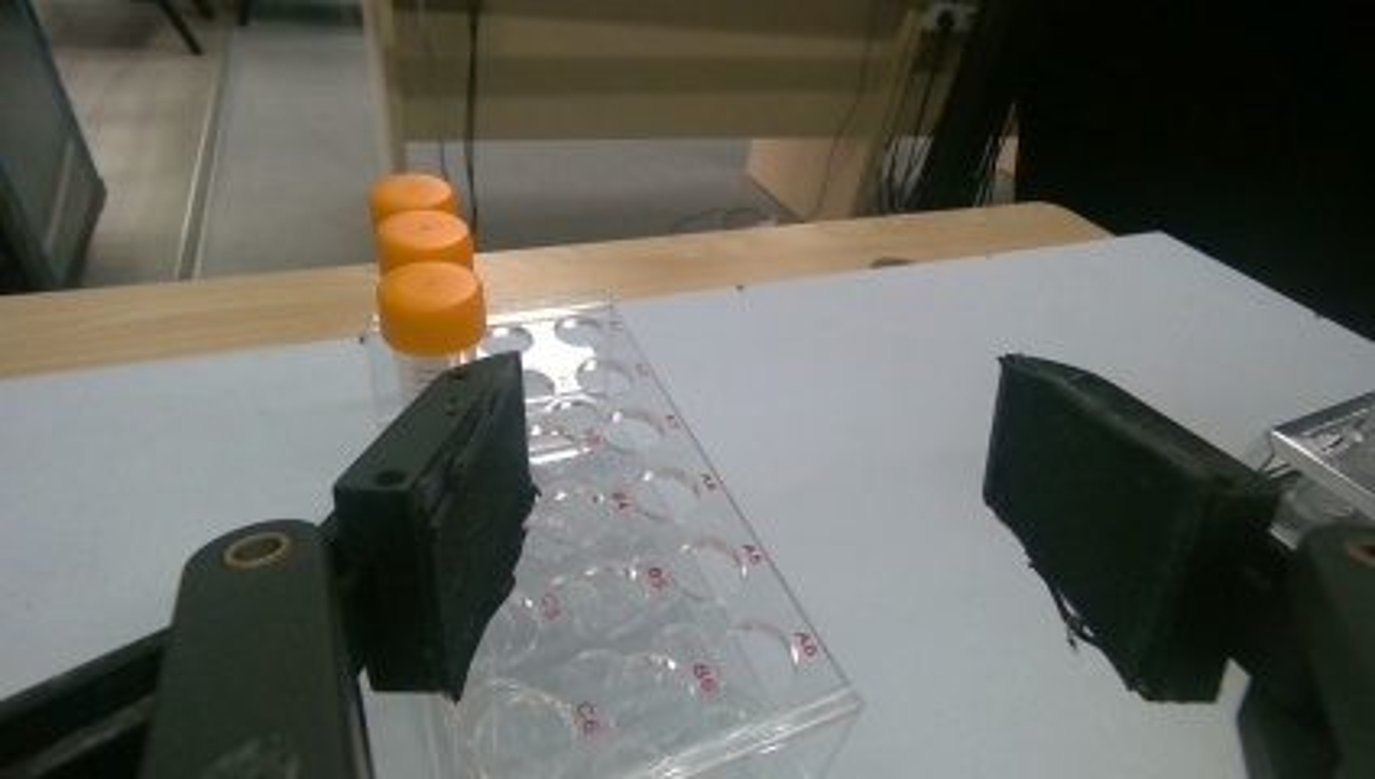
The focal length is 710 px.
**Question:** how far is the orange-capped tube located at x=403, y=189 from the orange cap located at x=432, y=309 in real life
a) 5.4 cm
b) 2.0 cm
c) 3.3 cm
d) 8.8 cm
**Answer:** a

